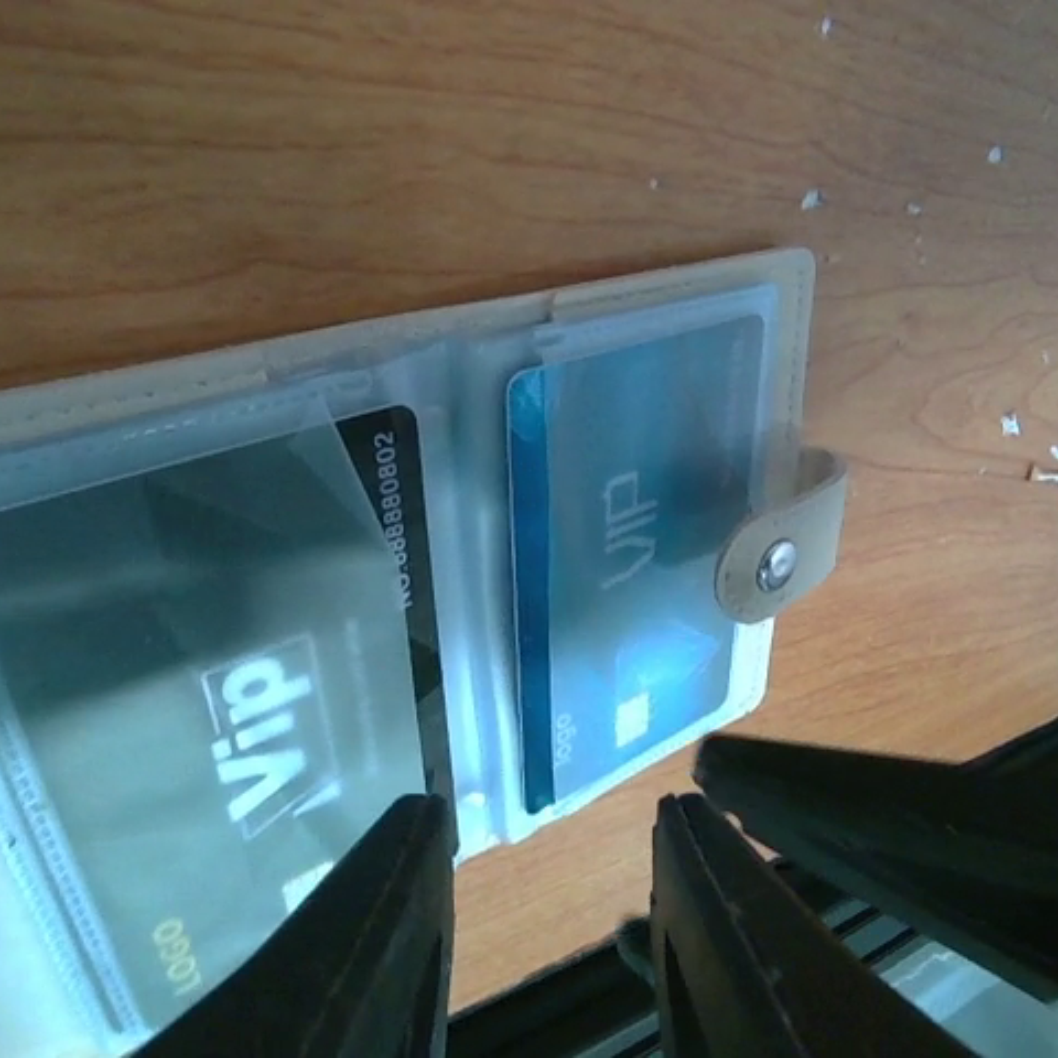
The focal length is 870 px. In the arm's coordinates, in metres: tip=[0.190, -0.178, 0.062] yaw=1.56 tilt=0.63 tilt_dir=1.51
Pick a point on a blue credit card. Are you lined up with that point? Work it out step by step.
Blue credit card: pixel (635, 446)
Where the gripper would land, going straight down: (380, 667)
Gap right in the picture ≈ 0.050 m
Gap up in the picture ≈ 0.023 m
Picture right, in the arm's axes = (cos(yaw), sin(yaw)) = (cos(1.56), sin(1.56)) = (0.011, 1.000)
Picture up, in the arm's axes = (-sin(yaw), cos(yaw)) = (-1.000, 0.011)
Move = gap right × picture right + gap up × picture up = 0.050 × (0.011, 1.000) + 0.023 × (-1.000, 0.011) = (-0.022, 0.050) m
Target = tip + move = (0.190, -0.178) + (-0.022, 0.050) = (0.168, -0.128) m
Distance to move = √((-0.022)² + 0.050²) = 0.055 m
Lined up (within 0.02 m)? 0.055 ≥ 0.02, so no
